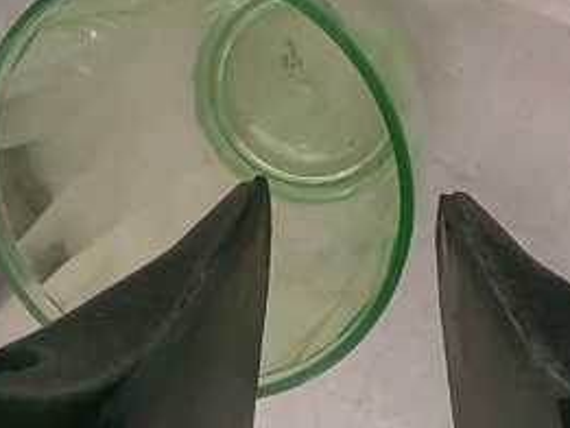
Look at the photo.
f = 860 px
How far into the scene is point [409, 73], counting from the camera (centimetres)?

22.1 cm

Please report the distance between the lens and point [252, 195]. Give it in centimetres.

14.0 cm

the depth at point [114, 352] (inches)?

3.2 in

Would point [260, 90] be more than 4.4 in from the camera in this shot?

yes

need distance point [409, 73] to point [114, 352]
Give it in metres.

0.156 m

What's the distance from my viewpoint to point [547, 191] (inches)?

8.9 in

